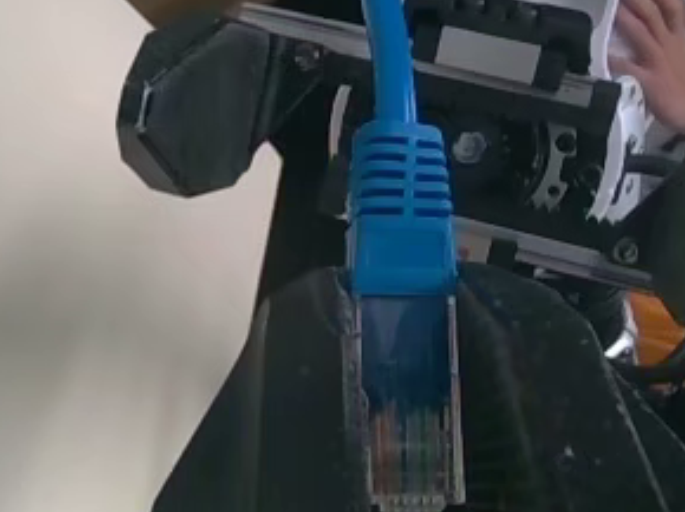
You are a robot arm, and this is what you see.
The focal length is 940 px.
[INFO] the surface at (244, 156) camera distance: 18cm
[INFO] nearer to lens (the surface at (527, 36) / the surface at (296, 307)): the surface at (296, 307)
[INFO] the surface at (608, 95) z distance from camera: 17cm
